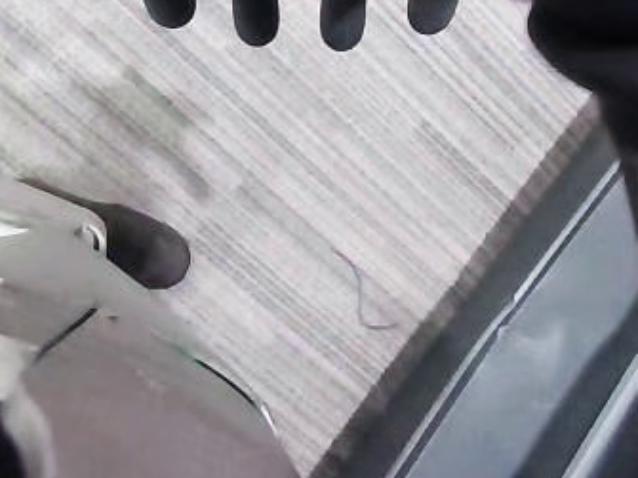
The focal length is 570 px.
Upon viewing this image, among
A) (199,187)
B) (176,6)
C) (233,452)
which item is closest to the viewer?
(233,452)

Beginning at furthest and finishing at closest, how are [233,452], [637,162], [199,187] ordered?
[199,187] > [233,452] > [637,162]

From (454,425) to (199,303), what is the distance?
0.261m

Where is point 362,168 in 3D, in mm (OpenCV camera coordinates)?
(48, -77, 615)

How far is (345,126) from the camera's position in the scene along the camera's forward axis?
607 millimetres

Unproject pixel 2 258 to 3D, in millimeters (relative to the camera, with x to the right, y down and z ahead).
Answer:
(-110, 6, 203)

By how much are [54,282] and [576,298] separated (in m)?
0.484

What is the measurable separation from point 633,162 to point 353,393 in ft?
1.894

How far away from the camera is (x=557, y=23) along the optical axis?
0.069m

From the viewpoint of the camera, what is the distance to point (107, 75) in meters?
0.539

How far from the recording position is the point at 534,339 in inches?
21.11

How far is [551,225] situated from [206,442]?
0.516m

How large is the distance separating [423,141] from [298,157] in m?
0.144

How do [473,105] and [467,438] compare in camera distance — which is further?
[473,105]

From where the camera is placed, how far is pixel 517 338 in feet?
1.746

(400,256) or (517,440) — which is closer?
(517,440)

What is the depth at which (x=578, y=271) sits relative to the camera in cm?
54.3

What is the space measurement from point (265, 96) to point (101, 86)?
15.8 cm

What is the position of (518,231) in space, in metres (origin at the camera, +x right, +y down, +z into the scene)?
(0.229, -0.010, 0.662)

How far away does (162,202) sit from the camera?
56.4 cm

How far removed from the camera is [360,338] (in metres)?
0.627

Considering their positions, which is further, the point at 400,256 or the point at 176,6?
the point at 400,256

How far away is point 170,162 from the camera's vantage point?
22.13 inches
